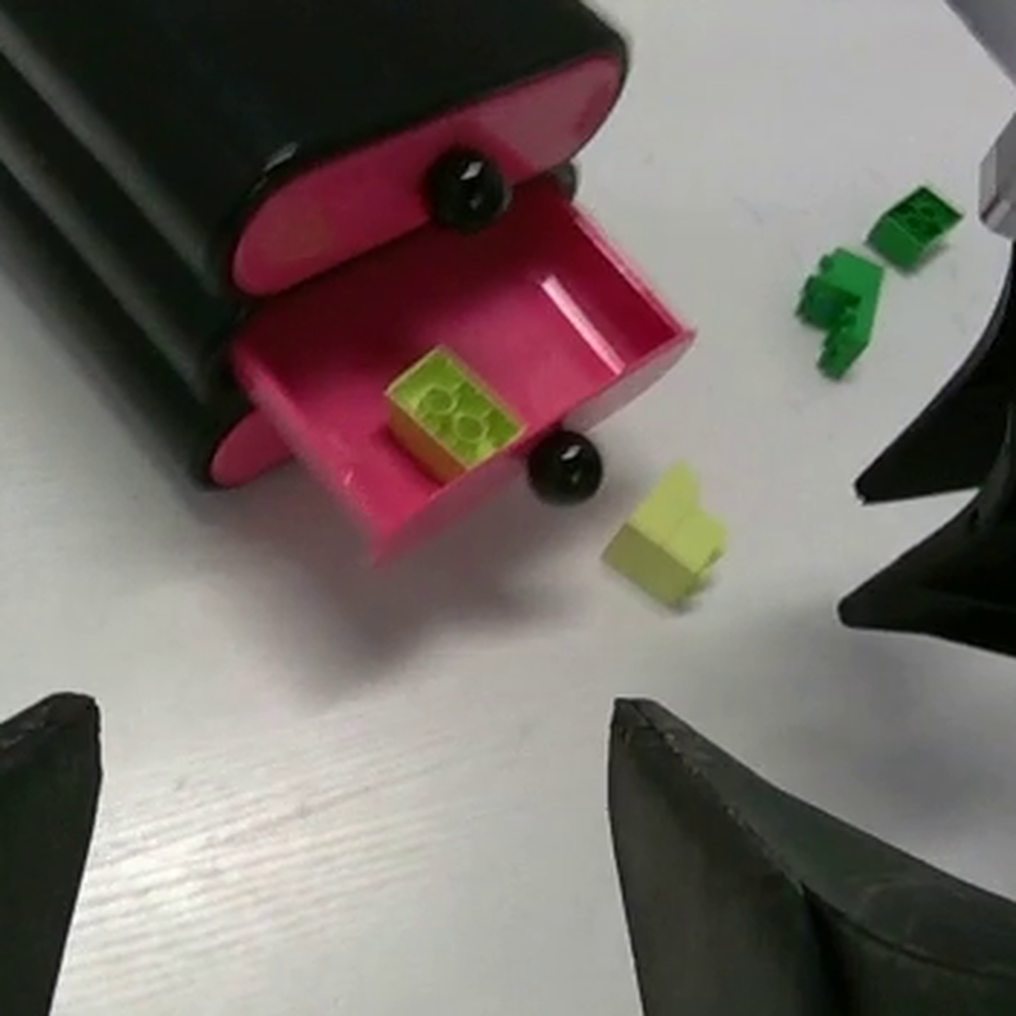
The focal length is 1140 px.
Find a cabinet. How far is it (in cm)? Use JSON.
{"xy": [238, 62], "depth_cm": 35.9}
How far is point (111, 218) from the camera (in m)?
0.408
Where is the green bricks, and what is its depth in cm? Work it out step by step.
Location: (840, 293)
Endpoints: (819, 371), (853, 252)
Size in the image = √((853 - 819)² + (371 - 252)²) = 124 px
Actual size ≈ 6.9 cm
Depth = focal length · actual size / size in the image = 1140 · 6.9 / 124 = 63.4 cm
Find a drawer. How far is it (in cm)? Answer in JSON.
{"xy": [360, 464], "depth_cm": 43.6}
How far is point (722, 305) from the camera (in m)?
0.618
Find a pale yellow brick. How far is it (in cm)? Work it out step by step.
Location: (667, 531)
Endpoints: (639, 588), (705, 503)
Size in the image = √((705 - 639)² + (588 - 503)²) = 108 px
Actual size ≈ 4.7 cm
Depth = focal length · actual size / size in the image = 1140 · 4.7 / 108 = 49.6 cm
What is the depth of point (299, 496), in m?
0.506
